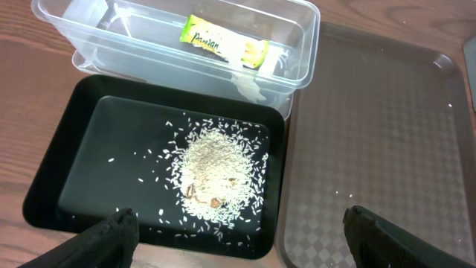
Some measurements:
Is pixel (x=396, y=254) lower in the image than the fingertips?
Yes.
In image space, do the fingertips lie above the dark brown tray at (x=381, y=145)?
No.
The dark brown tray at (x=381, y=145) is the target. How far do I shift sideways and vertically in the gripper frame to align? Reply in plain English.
To center the dark brown tray at (x=381, y=145) on the tool axis, the gripper moves 22.0 centimeters to the right and 10.7 centimeters down.
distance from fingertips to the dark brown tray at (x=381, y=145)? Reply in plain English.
The dark brown tray at (x=381, y=145) lies roughly 35.6 centimeters from the fingertips.
